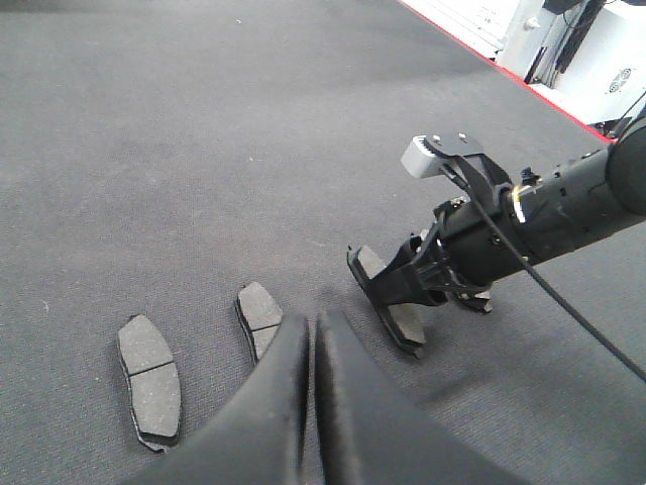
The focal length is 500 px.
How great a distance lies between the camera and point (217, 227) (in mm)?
499

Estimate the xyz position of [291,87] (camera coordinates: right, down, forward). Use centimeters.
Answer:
(-2.9, -20.3, 75.6)

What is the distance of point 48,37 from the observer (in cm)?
71.5

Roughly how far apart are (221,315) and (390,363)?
0.149 m

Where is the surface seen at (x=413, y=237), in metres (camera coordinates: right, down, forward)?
(0.087, 0.014, 0.421)

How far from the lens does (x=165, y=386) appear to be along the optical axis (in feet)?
1.162

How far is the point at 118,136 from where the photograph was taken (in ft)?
1.889

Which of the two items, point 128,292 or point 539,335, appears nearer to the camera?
point 128,292

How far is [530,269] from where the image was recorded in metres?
0.332

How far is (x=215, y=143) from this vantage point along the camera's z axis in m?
0.605

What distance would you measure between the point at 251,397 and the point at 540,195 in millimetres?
296

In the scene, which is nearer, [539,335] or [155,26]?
[539,335]

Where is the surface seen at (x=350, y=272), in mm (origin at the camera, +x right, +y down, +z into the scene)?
(40, 51, 491)

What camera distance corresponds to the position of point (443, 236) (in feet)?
1.227

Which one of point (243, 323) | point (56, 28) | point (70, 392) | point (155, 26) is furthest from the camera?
point (155, 26)

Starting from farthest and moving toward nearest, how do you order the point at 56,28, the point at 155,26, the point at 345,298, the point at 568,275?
the point at 155,26 > the point at 56,28 > the point at 568,275 > the point at 345,298

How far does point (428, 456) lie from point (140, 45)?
0.798 m

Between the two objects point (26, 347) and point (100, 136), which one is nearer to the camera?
point (26, 347)

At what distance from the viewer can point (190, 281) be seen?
44.3 centimetres

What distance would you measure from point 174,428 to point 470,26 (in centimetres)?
102.8

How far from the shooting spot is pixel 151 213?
49.6cm

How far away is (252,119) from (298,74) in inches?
6.87

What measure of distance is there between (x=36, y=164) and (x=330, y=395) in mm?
523
